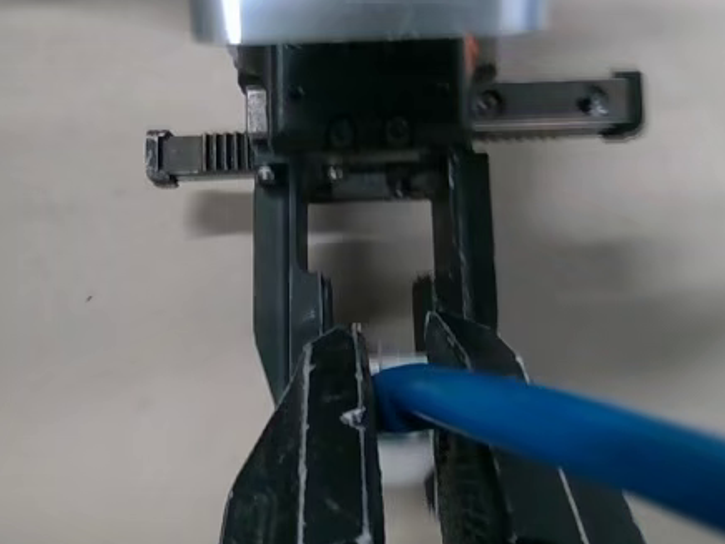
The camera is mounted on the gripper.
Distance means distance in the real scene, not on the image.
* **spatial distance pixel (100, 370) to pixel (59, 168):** 5.9 centimetres.
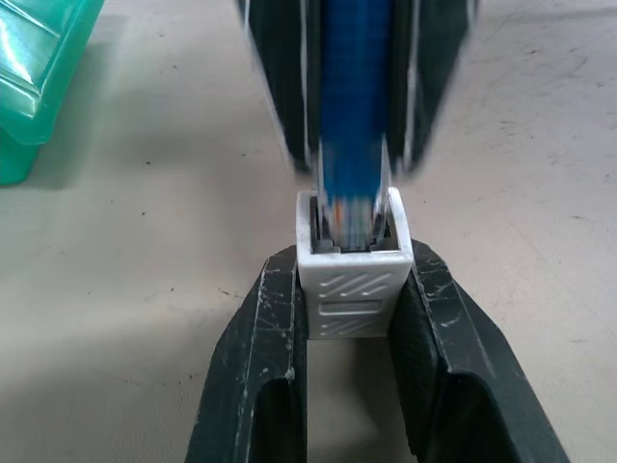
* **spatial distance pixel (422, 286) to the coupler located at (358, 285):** 1.2 centimetres.
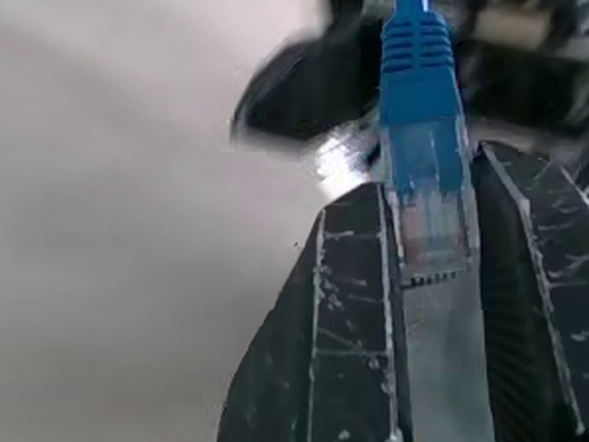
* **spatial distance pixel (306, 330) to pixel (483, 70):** 15.7 centimetres.
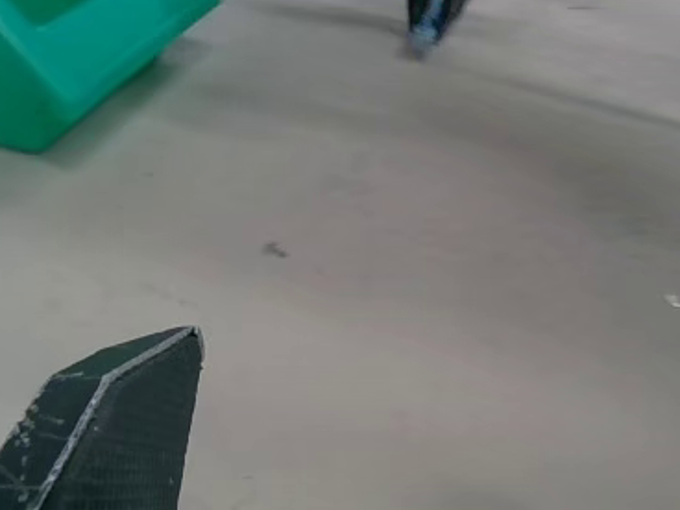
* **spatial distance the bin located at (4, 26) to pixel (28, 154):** 5.1 centimetres.
